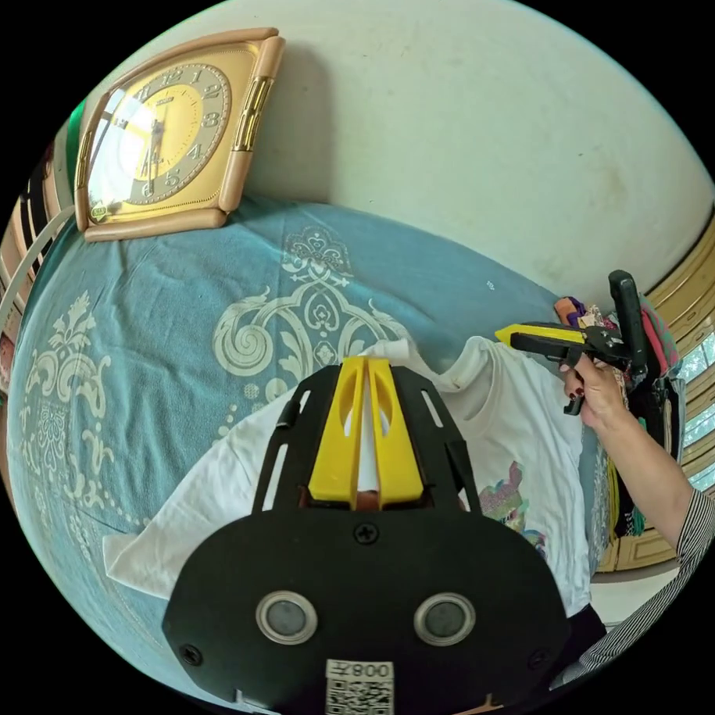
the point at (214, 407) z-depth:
24.0 cm
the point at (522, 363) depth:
42.7 cm
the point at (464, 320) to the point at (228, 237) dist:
53.0 cm
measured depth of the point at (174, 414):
21.7 cm
